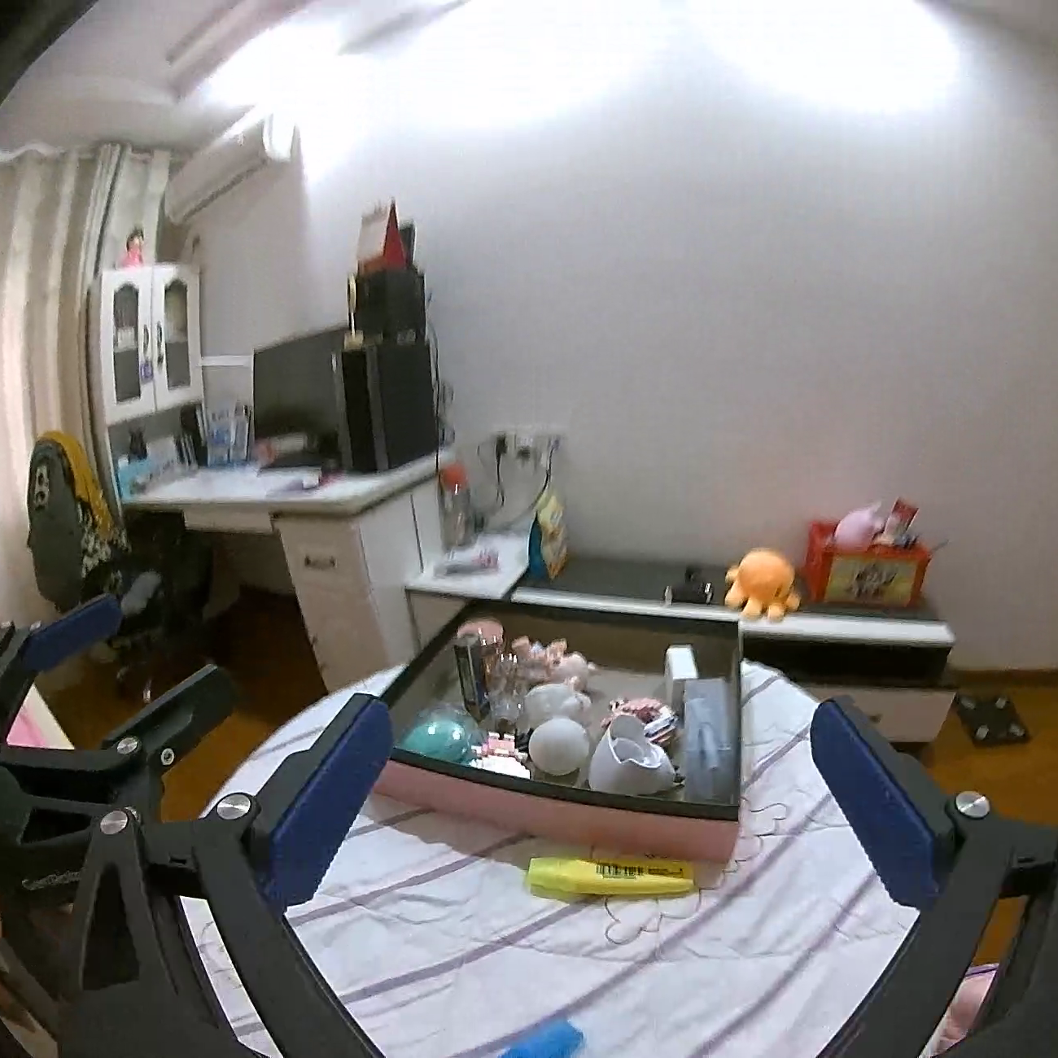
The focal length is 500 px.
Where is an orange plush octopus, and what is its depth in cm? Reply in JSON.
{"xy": [762, 587], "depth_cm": 118.4}
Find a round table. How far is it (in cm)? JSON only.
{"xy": [462, 959], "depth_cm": 21.3}
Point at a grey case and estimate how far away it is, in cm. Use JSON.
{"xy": [706, 732], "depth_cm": 33.5}
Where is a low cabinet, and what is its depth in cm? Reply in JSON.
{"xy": [843, 631], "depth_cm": 111.1}
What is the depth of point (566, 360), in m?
1.38
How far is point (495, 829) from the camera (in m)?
0.31
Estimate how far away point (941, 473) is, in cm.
123.0
